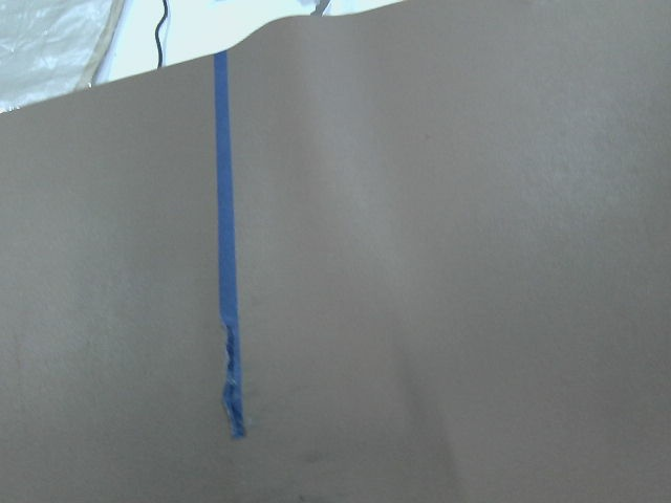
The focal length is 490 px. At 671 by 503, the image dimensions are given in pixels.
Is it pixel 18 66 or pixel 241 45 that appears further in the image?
pixel 18 66

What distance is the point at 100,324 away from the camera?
10.61 inches

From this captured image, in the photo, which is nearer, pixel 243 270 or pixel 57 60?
pixel 243 270

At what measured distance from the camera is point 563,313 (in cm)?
22.0

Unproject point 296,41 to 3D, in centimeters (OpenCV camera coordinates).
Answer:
(-2.7, -14.5, 33.1)

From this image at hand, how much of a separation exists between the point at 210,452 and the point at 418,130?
203 mm

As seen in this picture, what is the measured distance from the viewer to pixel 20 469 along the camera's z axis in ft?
0.797

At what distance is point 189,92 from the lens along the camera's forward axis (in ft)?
1.102

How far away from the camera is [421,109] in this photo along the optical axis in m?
0.287

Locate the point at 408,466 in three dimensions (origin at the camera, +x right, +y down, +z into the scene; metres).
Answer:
(0.031, 0.090, 0.207)

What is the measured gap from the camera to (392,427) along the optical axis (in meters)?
0.215

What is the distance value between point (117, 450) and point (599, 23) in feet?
1.161

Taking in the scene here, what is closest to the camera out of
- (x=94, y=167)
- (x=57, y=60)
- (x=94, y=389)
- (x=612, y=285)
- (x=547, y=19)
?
(x=612, y=285)

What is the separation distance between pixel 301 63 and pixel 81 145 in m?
0.162

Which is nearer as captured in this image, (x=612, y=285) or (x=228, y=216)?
(x=612, y=285)

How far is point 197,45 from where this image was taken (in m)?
0.524

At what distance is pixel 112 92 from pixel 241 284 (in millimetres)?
197

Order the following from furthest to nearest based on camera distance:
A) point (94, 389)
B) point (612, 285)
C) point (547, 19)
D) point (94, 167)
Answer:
point (94, 167)
point (547, 19)
point (94, 389)
point (612, 285)

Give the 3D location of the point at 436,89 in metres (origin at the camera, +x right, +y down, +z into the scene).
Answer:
(0.060, -0.099, 0.292)

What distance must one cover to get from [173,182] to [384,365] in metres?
0.174

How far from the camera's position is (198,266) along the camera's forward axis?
0.894 feet

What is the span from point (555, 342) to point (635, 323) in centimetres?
3.5

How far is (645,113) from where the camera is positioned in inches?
10.06
